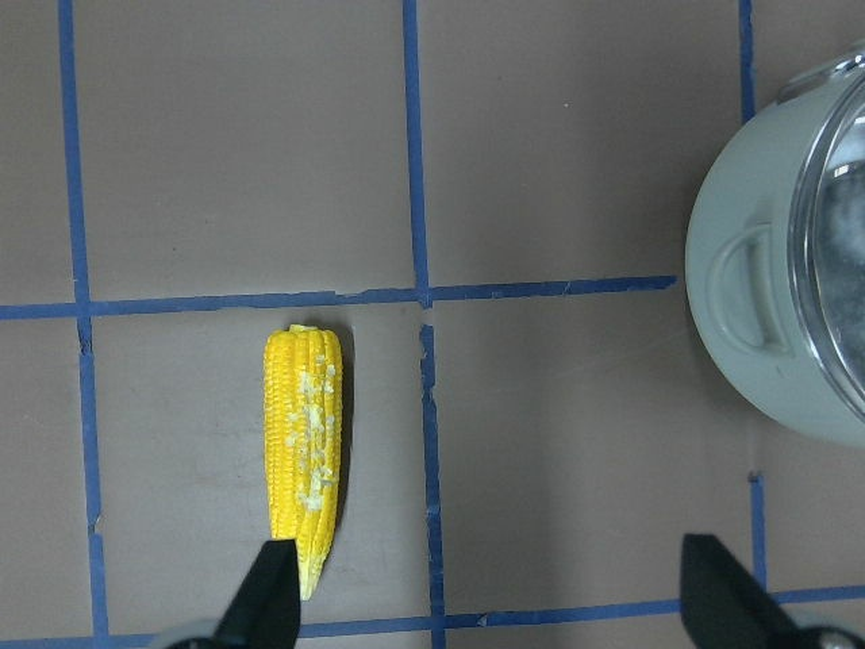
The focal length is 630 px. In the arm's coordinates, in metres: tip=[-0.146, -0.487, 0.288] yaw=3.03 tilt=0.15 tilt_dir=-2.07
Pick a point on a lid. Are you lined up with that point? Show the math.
Lid: pixel (835, 331)
Where the gripper would land: (434, 418)
Error right in the image ≈ 0.209 m
Error up in the image ≈ 0.057 m
Image right, in the arm's axes = (cos(yaw), sin(yaw)) = (cos(3.03), sin(3.03)) = (-0.994, 0.111)
Image up, in the arm's axes = (-sin(yaw), cos(yaw)) = (-0.111, -0.994)
Move = error right · image right + error up · image up = 0.209 · (-0.994, 0.111) + 0.057 · (-0.111, -0.994) = (-0.214, -0.033) m
Goal = tip + move = (-0.146, -0.487) + (-0.214, -0.033) = (-0.360, -0.520) m
Distance to move = √((-0.214)² + (-0.033)²) = 0.217 m
Lined up (within 0.02 m)? 0.217 ≥ 0.02, so no
